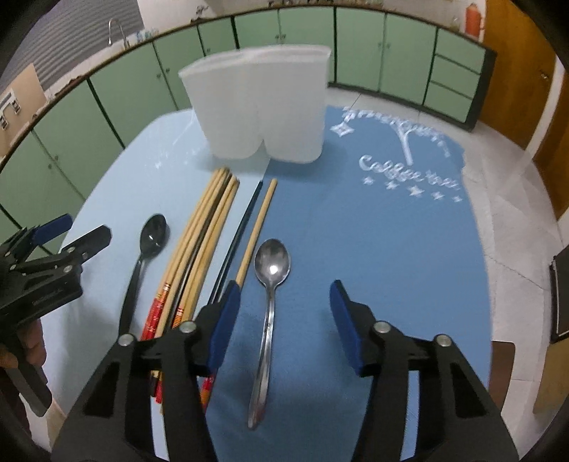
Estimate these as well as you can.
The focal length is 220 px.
Along the viewing direction, how far away is the metal spoon at (272, 270)? Give it in cm.
16.6 centimeters
what's the gap in depth from point (317, 214) to point (174, 134)
Give it in cm.
11.5 centimeters
What's the z-distance of point (210, 387) from the camera? Give it in cm.
12.1 centimeters
